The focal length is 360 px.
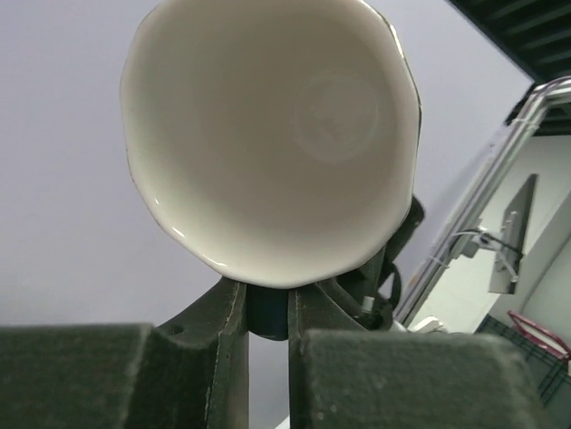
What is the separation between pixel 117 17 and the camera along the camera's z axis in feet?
1.986

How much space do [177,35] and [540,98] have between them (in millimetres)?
808

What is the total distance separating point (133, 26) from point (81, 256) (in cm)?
42.1

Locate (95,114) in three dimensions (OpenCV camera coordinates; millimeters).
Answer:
(-335, -176, 627)

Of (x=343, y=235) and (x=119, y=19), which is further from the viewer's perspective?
(x=119, y=19)

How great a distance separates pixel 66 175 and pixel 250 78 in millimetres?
649

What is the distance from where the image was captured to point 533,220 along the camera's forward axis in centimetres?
238.6

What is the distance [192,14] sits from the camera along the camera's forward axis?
0.303 feet

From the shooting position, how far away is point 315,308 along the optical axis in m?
0.088

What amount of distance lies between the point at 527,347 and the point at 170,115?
9.361 ft

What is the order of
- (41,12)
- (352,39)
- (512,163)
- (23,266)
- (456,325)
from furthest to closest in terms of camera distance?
(456,325) → (512,163) → (23,266) → (41,12) → (352,39)

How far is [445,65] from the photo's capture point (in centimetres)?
67.2

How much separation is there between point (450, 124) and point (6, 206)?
840 millimetres

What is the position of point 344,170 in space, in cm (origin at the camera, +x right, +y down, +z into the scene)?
(1.9, -1.4, 11.1)

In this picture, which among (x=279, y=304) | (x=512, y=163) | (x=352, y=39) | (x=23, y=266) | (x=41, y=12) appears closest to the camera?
(x=352, y=39)

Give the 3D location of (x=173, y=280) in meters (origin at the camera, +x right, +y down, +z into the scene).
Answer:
(-0.219, 0.129, 0.693)

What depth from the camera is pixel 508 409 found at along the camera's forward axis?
29mm

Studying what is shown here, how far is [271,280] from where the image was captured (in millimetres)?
102

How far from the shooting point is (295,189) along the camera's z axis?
0.117 meters

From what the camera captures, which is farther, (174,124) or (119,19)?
(119,19)

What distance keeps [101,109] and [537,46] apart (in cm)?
235.9

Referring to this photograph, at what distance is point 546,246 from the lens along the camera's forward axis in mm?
2360

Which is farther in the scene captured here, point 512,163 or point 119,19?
point 512,163
